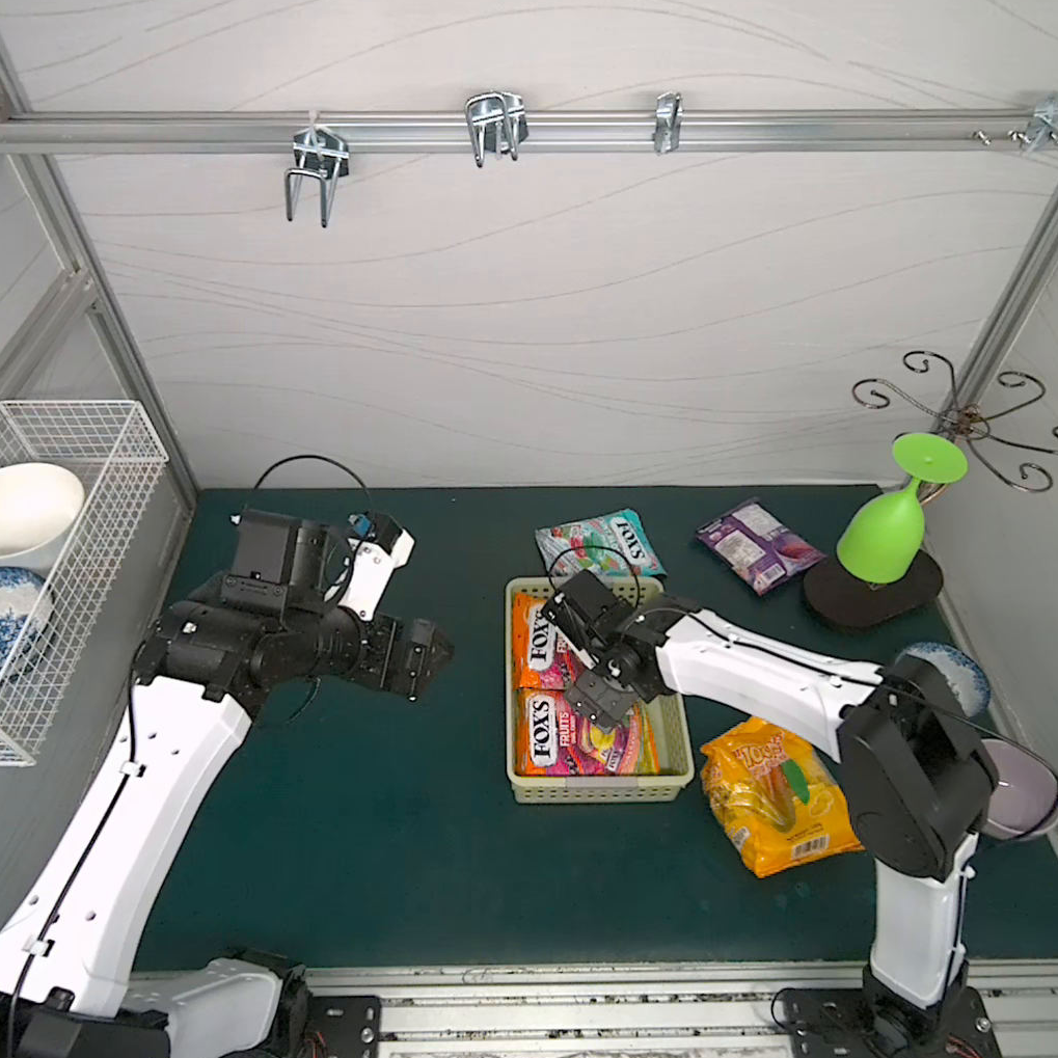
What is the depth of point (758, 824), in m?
0.85
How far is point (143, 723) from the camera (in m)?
0.47
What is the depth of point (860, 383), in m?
0.90
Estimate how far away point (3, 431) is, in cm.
77.6
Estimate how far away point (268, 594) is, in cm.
54.8
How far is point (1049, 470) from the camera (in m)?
0.81
